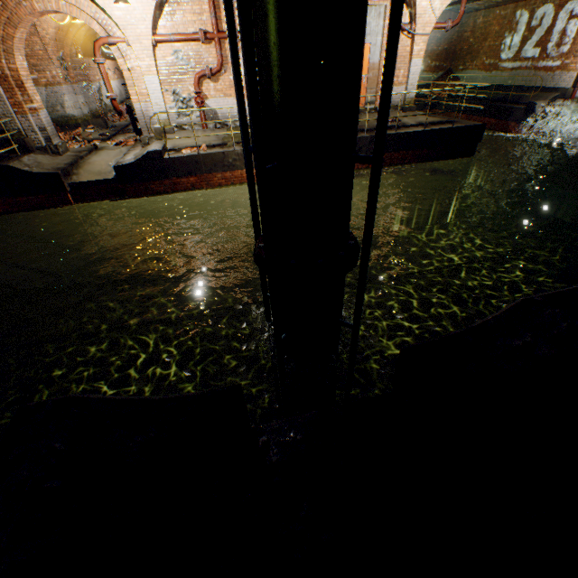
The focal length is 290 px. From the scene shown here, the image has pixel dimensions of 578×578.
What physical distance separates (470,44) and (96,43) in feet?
74.6

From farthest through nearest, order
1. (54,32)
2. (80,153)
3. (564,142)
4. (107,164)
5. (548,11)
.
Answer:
(548,11) > (564,142) > (54,32) > (80,153) > (107,164)

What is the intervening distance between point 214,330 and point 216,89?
29.8 feet

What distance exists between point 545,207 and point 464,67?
496 inches

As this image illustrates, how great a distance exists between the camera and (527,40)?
16047 millimetres

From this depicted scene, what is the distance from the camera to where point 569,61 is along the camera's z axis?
47.3 ft

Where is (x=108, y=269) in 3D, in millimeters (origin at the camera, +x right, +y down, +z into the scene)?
(-7457, -804, 11961)

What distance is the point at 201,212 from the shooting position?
11352 mm

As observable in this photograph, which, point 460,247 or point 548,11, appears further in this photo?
point 548,11

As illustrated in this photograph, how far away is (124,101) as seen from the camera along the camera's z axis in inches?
878

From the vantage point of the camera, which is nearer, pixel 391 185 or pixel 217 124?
pixel 217 124

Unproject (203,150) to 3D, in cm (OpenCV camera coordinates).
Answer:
(-306, -497, 1037)

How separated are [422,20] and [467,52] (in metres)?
13.0

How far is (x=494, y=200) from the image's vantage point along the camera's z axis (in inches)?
664

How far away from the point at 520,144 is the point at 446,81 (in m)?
7.55

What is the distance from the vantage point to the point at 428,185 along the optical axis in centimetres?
1295

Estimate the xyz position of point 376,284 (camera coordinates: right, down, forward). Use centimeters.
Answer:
(367, -17, 1216)

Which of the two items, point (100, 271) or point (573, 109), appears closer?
point (100, 271)

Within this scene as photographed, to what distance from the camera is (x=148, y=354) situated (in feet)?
32.7

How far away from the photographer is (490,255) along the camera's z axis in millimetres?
13320

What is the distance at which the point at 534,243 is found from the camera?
13.8m

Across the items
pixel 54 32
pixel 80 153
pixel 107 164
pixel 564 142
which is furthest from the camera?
pixel 564 142

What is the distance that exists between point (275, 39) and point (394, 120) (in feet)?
38.3
